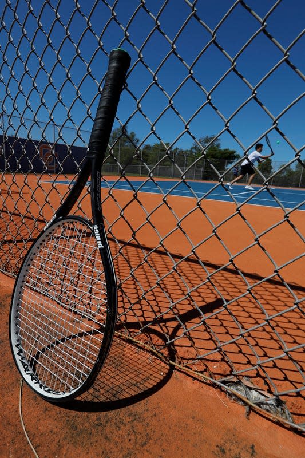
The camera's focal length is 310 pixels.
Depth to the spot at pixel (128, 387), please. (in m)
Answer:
0.555 meters
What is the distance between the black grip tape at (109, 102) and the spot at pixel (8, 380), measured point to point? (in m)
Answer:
0.525 meters
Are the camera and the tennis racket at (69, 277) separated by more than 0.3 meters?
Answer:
yes
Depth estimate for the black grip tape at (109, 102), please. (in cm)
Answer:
52.9 centimeters
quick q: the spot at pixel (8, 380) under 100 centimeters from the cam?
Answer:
yes
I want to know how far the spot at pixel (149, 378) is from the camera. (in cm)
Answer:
56.7 centimeters
